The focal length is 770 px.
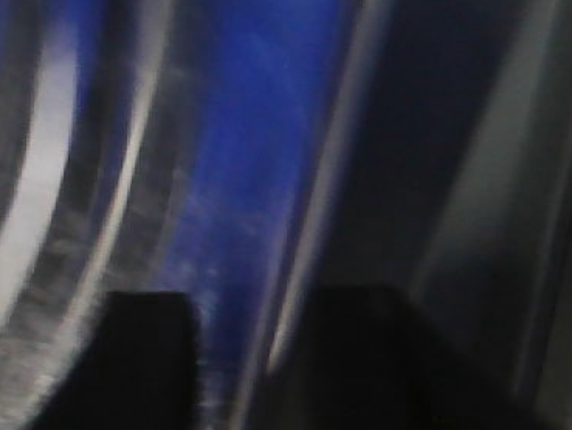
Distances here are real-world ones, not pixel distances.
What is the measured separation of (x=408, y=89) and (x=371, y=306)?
0.461 feet

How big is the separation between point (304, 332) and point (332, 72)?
128mm

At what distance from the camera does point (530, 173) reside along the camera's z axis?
207 mm

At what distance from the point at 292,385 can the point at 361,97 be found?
0.468 ft

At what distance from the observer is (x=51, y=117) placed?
0.816ft

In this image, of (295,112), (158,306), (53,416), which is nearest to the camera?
(53,416)

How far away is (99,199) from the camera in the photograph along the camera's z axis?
0.24 meters

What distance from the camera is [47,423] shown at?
0.271 ft

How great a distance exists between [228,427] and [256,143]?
0.08 metres

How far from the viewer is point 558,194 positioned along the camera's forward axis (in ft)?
0.66

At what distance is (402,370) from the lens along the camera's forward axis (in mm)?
99

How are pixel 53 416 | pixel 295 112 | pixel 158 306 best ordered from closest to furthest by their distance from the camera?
pixel 53 416
pixel 158 306
pixel 295 112

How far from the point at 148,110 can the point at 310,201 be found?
0.06 m

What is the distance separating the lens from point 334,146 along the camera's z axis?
224 mm

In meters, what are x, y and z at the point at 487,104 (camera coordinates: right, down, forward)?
(0.058, -0.032, 0.225)

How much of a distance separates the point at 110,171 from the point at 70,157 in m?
0.02

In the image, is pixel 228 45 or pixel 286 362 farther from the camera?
pixel 228 45

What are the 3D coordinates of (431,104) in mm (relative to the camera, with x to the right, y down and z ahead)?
(45, -34, 236)

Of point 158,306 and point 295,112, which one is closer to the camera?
point 158,306

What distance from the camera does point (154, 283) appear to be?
22.5cm

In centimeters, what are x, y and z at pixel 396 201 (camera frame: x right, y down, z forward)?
(3.3, -0.4, 23.1)

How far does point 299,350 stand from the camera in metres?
0.11
